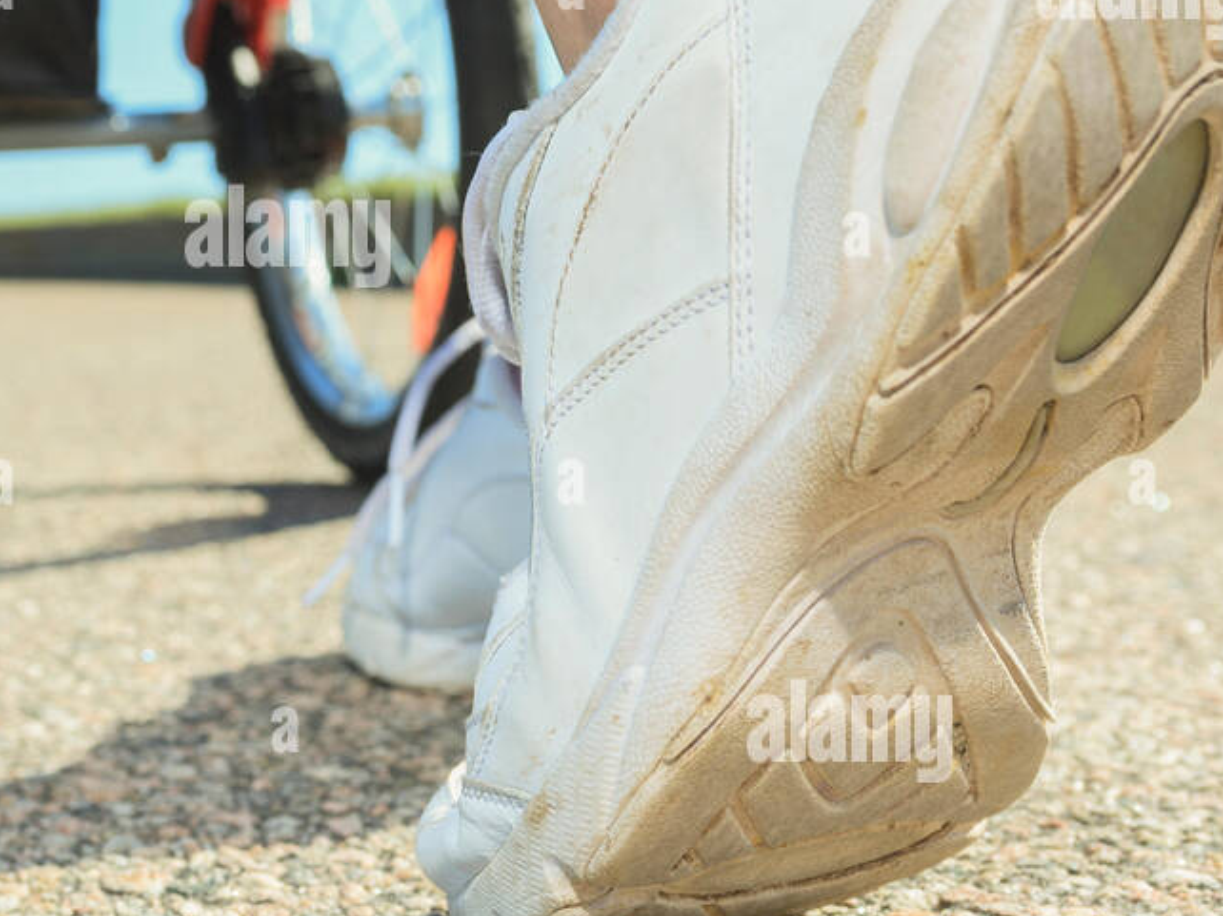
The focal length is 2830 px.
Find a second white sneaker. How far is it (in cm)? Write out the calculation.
Position in the image: (437, 528)
Edges: (393, 682), (471, 320)
Size in pixels = sqrt((471 - 393)**2 + (682 - 320)**2) = 370 px
Real size ~ 11.6 cm
Depth = focal length * real size / size in pixels = 2830 * 11.6 / 370 = 88.7 cm
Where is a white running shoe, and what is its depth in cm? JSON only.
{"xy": [854, 328], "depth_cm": 55.6}
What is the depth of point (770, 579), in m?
0.575
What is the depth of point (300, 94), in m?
1.267
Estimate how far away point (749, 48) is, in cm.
58.6
